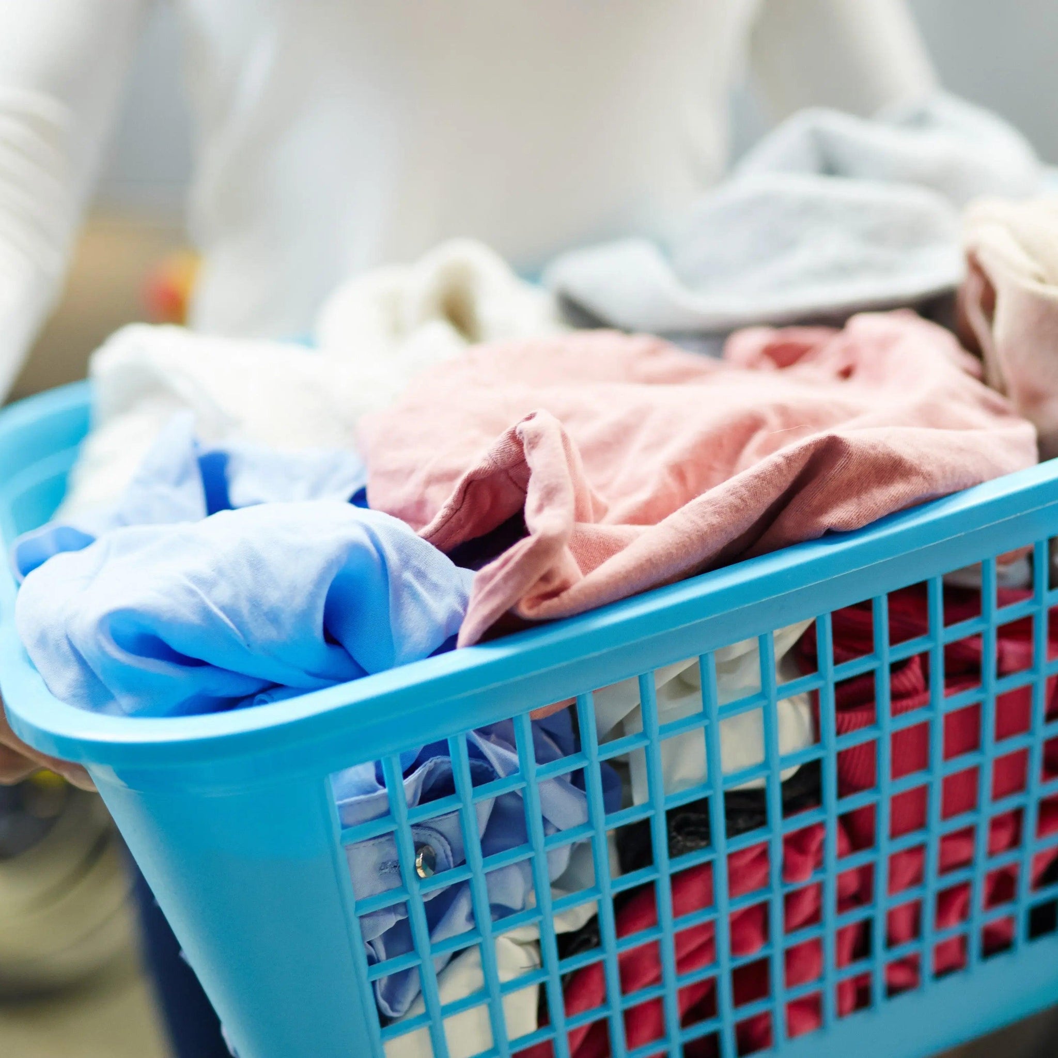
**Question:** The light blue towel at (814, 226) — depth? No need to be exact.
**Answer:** 89 cm.

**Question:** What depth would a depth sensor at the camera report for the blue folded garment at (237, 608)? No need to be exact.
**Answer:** 58 cm.

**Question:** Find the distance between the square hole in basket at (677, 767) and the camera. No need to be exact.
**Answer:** 65 cm.

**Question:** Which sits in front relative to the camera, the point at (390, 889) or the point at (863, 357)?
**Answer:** The point at (390, 889).

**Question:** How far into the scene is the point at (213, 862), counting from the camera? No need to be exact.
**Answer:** 57 cm.

